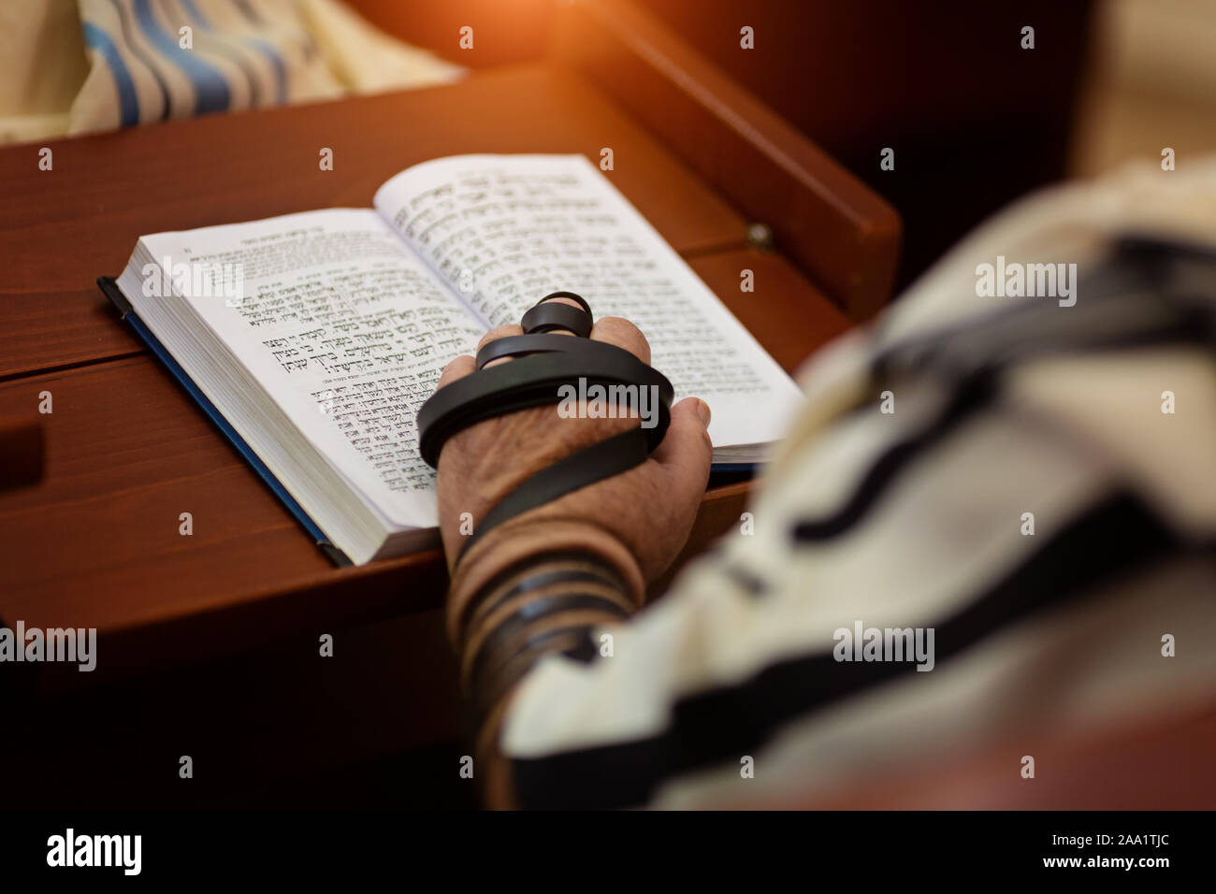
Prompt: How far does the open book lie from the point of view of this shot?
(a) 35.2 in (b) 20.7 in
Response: a

